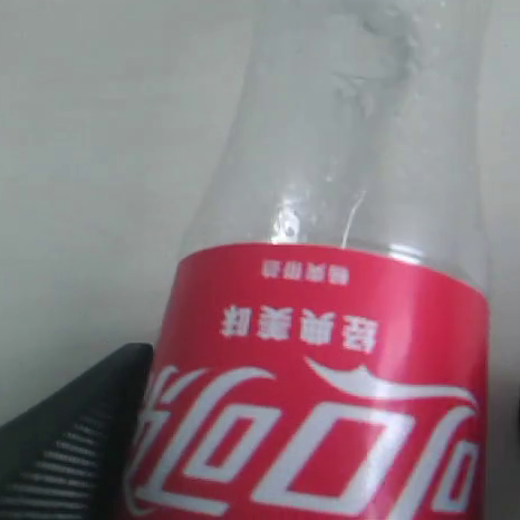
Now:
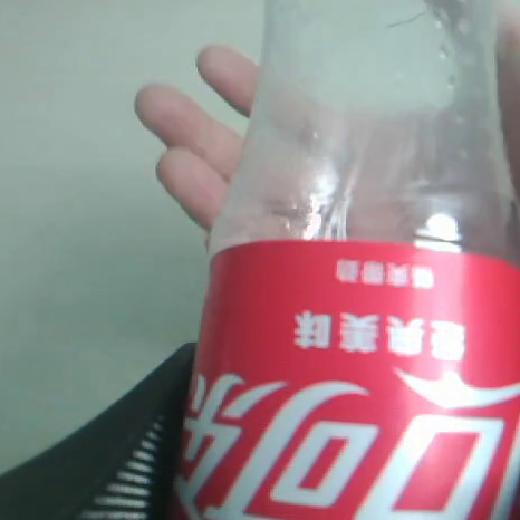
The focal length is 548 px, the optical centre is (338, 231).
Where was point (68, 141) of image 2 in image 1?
[151, 222]
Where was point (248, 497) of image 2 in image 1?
moved
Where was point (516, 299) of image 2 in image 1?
moved
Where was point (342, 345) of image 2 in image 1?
moved
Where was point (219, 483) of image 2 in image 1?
moved
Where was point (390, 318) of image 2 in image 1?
moved
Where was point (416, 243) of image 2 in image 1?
moved
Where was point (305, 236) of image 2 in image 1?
moved
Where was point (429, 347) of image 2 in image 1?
moved
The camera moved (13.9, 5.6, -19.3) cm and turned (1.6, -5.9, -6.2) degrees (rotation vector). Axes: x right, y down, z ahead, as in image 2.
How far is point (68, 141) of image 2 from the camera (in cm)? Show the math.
Same point in image 1: (151, 222)
Lens distortion: small
Corrected for the turn = (151, 222) rotated by (-1.6, 5.9, 6.2) degrees = (213, 221)
Parallax in x = 213 − 68 = 145 px
Pixels from centre = 213 − 338 = -125 px
Depth = (focal length × move right − pixels from centre × move ahead) ÷ parallax = (548 × 13.9 − (-125) × (-19.3)) ÷ 145 = (7617.2 − 2412.5) ÷ 145 = 5204.7 ÷ 145 = 35.9 cm
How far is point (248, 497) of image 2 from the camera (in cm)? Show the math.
Same point in image 1: it moved, so can't triangulate
Estimated depth ≈ 7.2 cm
